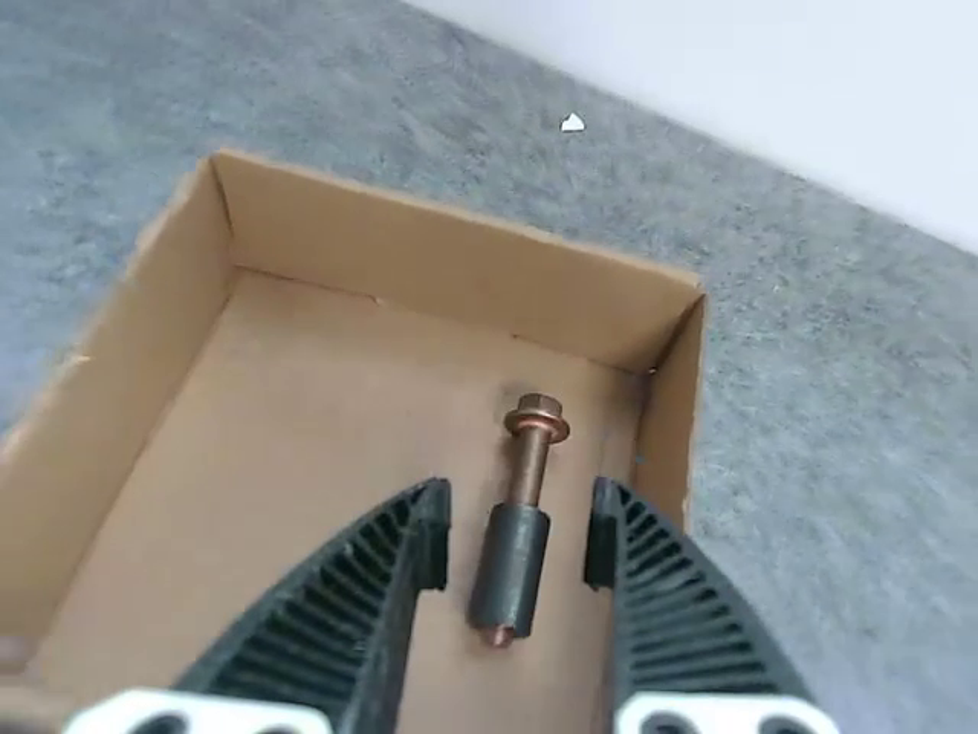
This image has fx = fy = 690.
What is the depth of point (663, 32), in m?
0.295
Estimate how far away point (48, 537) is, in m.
0.174
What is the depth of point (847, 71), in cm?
27.0
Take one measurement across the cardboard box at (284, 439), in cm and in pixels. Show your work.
True size ≈ 15.9 cm
Edges: (29, 415), (686, 477)
Apparent size = √((686 − 29)² + (477 − 415)²) = 660 px
